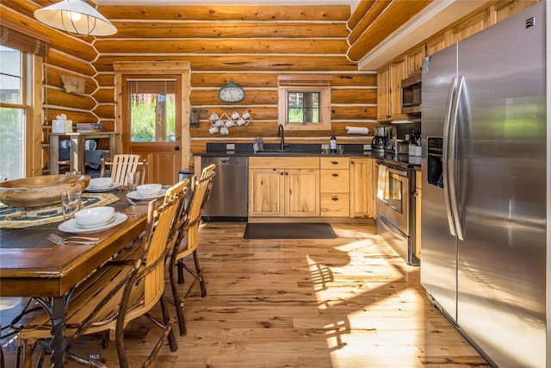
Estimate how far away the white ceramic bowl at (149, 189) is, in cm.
266.0
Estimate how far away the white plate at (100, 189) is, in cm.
293.8
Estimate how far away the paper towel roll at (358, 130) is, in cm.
570.7
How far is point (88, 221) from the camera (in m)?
1.79
